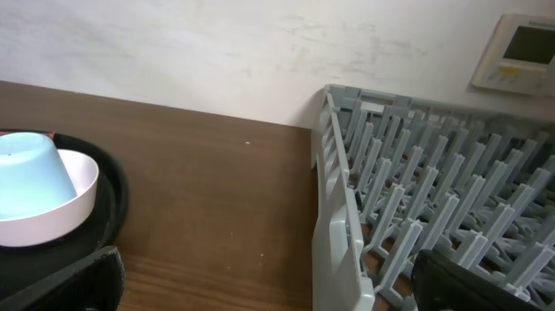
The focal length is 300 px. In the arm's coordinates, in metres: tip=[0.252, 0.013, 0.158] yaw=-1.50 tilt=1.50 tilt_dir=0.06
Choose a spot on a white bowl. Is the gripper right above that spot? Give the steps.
White bowl: pixel (29, 231)
Where the gripper would land: below the image
Offset right in the image ≈ -0.193 m
Offset up in the image ≈ 0.130 m
Image right, in the arm's axes = (cos(yaw), sin(yaw)) = (cos(-1.50), sin(-1.50)) = (0.071, -0.997)
Image up, in the arm's axes = (-sin(yaw), cos(yaw)) = (0.997, 0.071)
Move = offset right × image right + offset up × image up = -0.193 × (0.071, -0.997) + 0.130 × (0.997, 0.071) = (0.116, 0.202) m
Goal = tip + move = (0.252, 0.013) + (0.116, 0.202) = (0.368, 0.215) m
Length of the move = √(0.116² + 0.202²) = 0.233 m
Lined up (within 0.02 m)? 0.233 ≥ 0.02, so no
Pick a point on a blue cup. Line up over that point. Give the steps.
Blue cup: pixel (28, 187)
Where the gripper would land: below the image
Offset right in the image ≈ -0.196 m
Offset up in the image ≈ 0.145 m
Image right, in the arm's axes = (cos(yaw), sin(yaw)) = (cos(-1.50), sin(-1.50)) = (0.071, -0.997)
Image up, in the arm's axes = (-sin(yaw), cos(yaw)) = (0.997, 0.071)
Move = offset right × image right + offset up × image up = -0.196 × (0.071, -0.997) + 0.145 × (0.997, 0.071) = (0.131, 0.206) m
Goal = tip + move = (0.252, 0.013) + (0.131, 0.206) = (0.383, 0.219) m
Length of the move = √(0.131² + 0.206²) = 0.244 m
Lined up to begin with (within 0.02 m)? 0.244 ≥ 0.02, so no
